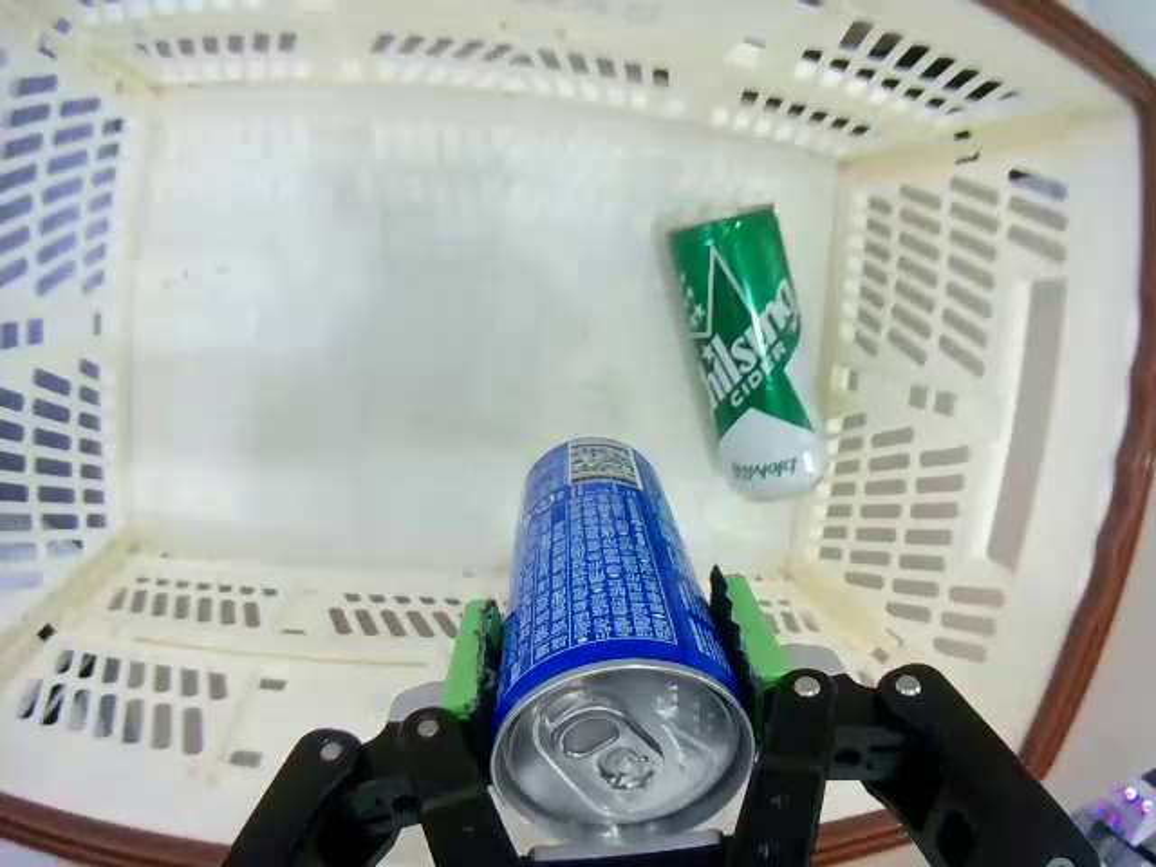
Towing the blue can at (605, 559) and the green can at (748, 353) away from the lens together, is the green can at (748, 353) the trailing one?
=> No
Pushing it away from the image centre, which direction does the Shopping basket at (941, 454) go: right or left?
=> Right
To get the Shopping basket at (941, 454) centred in the shot as soon as possible, should the camera turn right or left?
=> Right
